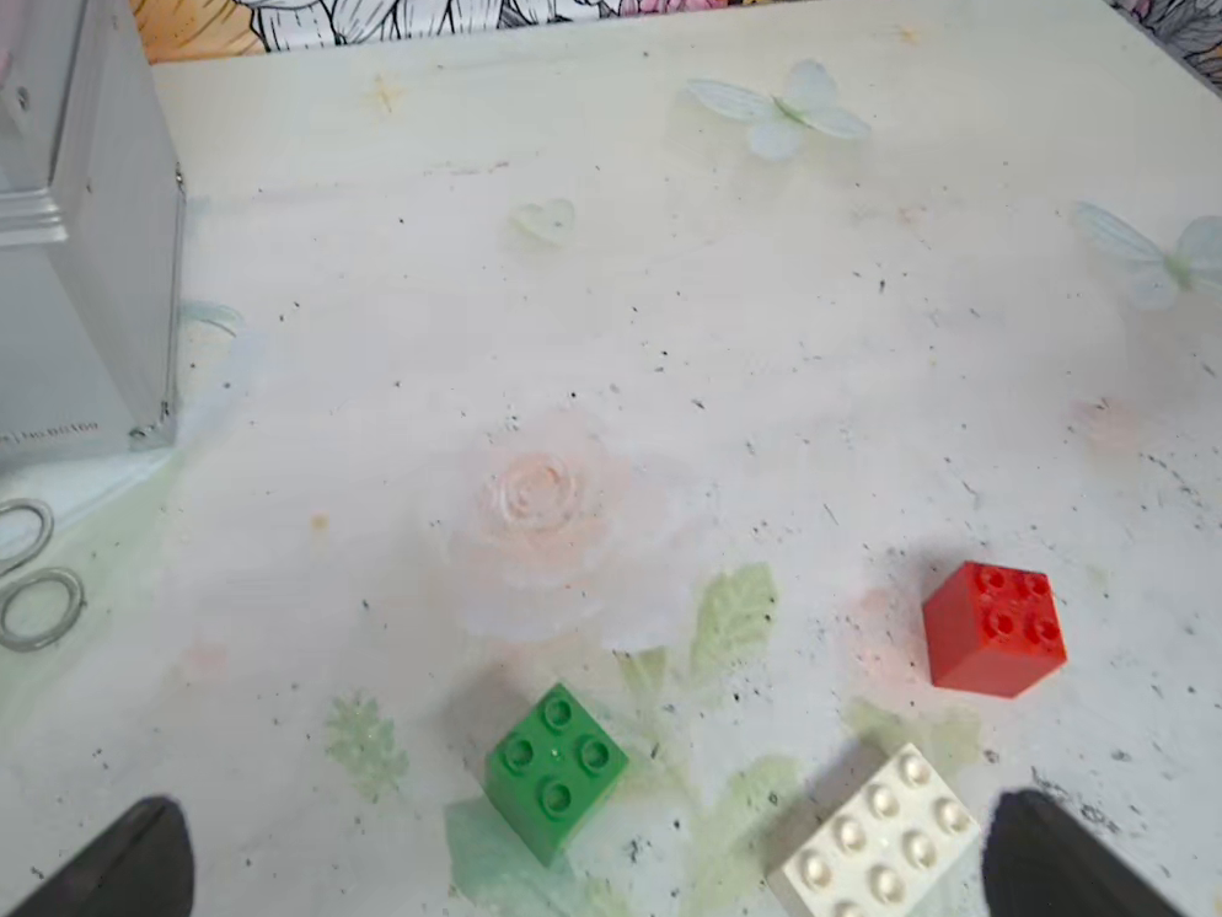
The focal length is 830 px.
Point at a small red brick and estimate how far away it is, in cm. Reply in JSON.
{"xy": [989, 613], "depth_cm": 29.4}
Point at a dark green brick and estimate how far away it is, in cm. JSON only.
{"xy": [555, 762], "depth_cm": 24.9}
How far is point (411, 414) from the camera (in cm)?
36.4
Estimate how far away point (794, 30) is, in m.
0.593
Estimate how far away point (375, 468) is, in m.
0.346
